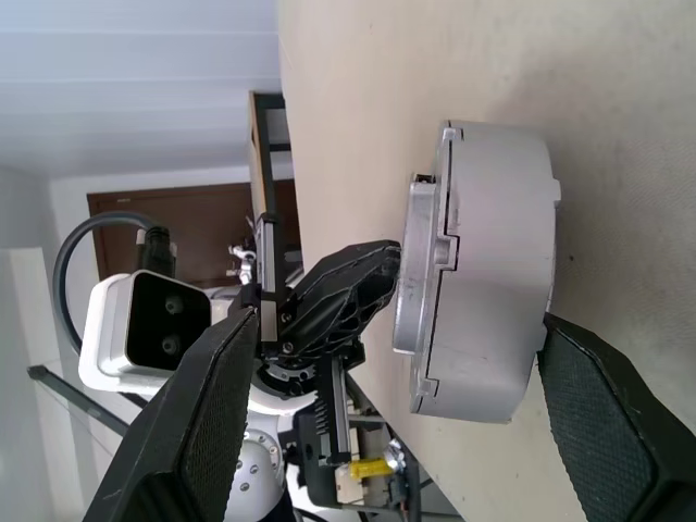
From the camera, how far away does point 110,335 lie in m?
0.162

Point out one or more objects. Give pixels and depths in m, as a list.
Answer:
- motor housing (496, 273): 0.092 m

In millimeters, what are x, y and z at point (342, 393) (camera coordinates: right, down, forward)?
(0, 58, 184)

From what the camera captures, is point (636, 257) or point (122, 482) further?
point (636, 257)

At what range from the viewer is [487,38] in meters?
0.154

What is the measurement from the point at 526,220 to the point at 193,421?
0.076m

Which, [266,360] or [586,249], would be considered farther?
[266,360]

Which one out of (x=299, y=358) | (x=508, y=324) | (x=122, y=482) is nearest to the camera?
(x=122, y=482)

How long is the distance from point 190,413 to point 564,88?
12.7 cm

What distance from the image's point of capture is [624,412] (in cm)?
6.7

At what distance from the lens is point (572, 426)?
0.082 metres

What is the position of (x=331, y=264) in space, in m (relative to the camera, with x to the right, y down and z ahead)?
(-0.004, 0.002, 0.160)

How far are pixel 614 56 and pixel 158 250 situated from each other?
182 mm

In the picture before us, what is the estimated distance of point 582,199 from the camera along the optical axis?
0.120m

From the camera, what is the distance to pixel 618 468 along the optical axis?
6.7cm

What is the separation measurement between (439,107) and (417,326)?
12.8cm

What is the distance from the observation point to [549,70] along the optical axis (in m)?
0.128

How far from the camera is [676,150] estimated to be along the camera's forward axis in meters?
0.095
